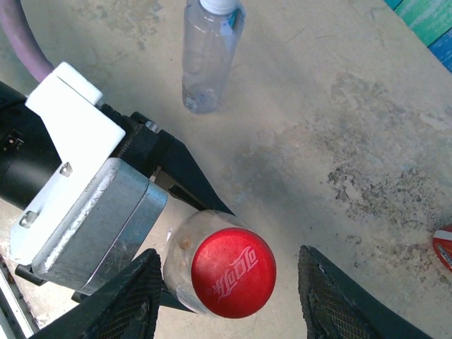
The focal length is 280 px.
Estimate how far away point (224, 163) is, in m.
0.367
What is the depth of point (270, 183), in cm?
36.9
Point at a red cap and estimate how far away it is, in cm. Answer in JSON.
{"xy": [234, 264], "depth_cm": 9.5}
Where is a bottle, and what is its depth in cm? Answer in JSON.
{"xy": [214, 22], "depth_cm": 23.6}
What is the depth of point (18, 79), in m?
0.356
